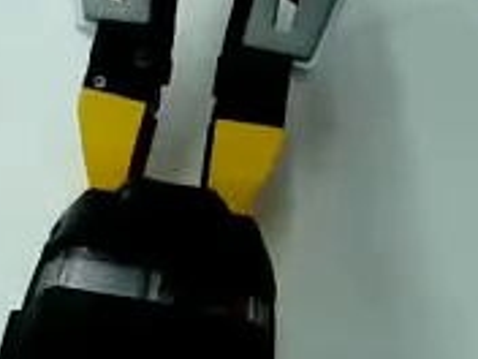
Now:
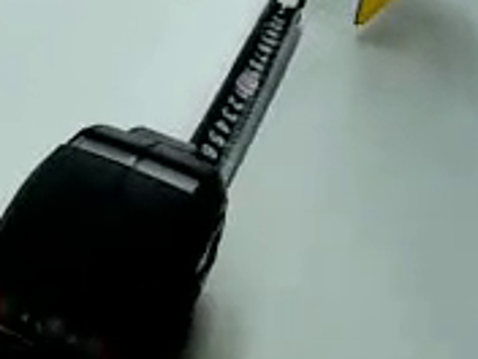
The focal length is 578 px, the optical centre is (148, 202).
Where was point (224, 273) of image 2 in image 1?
hidden
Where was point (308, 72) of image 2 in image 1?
hidden
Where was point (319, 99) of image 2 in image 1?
hidden
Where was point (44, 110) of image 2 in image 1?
out of view
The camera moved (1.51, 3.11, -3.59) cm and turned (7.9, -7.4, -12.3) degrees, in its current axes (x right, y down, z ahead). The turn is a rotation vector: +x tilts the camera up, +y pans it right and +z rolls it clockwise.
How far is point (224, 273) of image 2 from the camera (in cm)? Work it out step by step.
Same point in image 1: hidden, so can't triangulate
Depth by eye ≈ 21.5 cm
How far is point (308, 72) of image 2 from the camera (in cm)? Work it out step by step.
Same point in image 1: hidden, so can't triangulate
Depth by eye ≈ 31.8 cm
